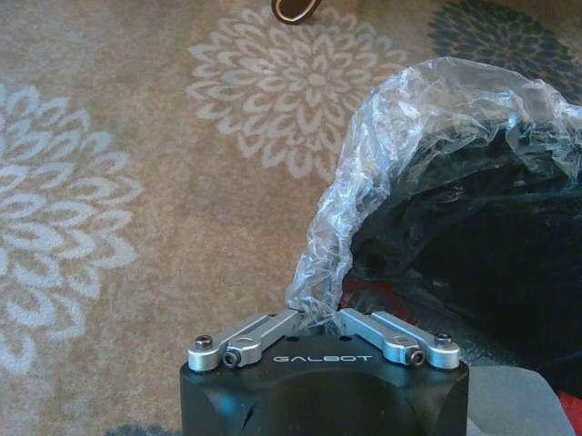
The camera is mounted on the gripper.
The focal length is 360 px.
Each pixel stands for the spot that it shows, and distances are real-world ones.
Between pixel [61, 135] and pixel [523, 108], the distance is 567 millimeters.
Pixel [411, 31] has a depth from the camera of 778 millimeters.
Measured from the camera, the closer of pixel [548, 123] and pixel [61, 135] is pixel [548, 123].
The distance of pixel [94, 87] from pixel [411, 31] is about 647 millimeters.
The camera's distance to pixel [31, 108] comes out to 526 millimeters.
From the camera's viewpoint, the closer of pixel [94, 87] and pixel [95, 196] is pixel [95, 196].
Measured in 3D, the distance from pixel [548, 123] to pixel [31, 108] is 634 millimeters.
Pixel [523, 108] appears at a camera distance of 180 millimeters.
